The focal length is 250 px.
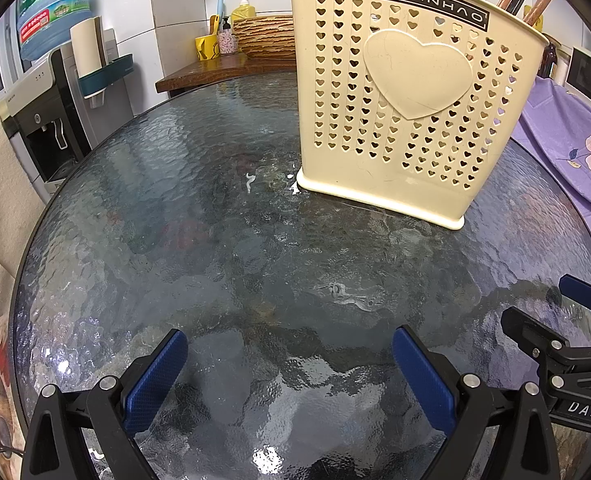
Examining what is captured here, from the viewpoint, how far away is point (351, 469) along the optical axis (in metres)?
0.07

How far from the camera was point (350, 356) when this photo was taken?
10.8 centimetres

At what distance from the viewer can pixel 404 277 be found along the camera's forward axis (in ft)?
0.45

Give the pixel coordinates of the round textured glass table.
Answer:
[209, 236]

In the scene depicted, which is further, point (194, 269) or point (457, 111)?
point (194, 269)

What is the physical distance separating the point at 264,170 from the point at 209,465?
20.4cm

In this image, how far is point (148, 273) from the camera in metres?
0.14

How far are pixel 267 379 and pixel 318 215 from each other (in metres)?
0.11

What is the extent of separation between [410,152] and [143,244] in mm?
185

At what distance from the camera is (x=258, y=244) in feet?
0.50

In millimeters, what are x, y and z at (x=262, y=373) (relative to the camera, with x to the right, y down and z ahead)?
(-15, 61, 103)

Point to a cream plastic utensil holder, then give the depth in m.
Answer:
(409,105), 0.111 m

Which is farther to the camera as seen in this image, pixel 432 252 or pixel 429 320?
pixel 432 252

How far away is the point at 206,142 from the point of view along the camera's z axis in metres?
0.24

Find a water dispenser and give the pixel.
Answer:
[49, 105]

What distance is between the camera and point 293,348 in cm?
11.1

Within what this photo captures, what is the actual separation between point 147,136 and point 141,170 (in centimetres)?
9.5

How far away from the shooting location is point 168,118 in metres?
0.31

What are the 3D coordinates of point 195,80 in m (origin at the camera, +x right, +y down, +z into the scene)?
(-0.270, -0.448, 0.553)

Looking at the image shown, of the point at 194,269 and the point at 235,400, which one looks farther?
the point at 194,269
